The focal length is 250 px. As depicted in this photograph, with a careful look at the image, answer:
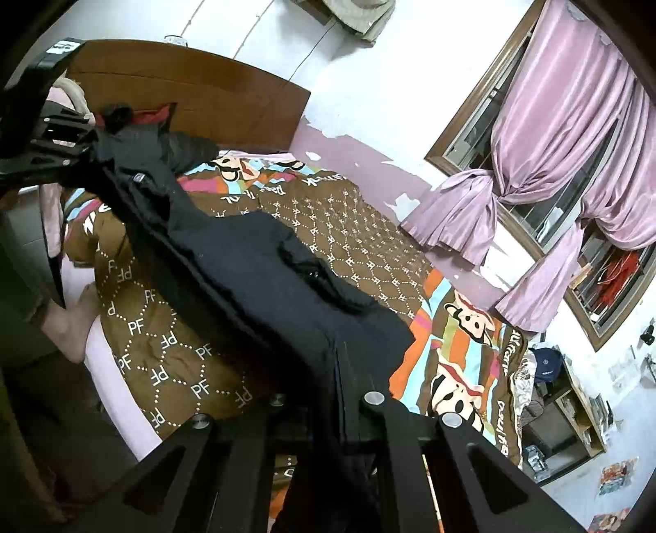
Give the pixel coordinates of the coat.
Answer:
(254, 267)

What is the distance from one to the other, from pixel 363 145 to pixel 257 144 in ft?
2.14

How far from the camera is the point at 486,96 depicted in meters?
0.92

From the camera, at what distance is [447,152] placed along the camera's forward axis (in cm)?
118.2

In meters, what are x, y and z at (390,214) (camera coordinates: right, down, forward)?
(0.400, -0.431, 1.454)

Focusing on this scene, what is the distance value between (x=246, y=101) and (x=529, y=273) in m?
1.81

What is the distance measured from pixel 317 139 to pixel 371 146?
15.19 inches

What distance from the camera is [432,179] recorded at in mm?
1252

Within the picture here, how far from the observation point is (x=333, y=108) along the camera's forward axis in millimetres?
1365

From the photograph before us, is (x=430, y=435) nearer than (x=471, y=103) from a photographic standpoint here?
Yes

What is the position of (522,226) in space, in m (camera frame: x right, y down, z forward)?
(1.150, -0.342, 1.093)

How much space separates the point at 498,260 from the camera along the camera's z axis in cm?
119.1

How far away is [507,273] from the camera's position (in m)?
1.18

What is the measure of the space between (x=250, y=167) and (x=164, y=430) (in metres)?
1.10

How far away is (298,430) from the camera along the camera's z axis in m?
0.07

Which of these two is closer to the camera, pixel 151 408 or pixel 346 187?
pixel 151 408

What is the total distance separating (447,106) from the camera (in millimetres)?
1039

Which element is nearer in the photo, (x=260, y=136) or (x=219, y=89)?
(x=219, y=89)
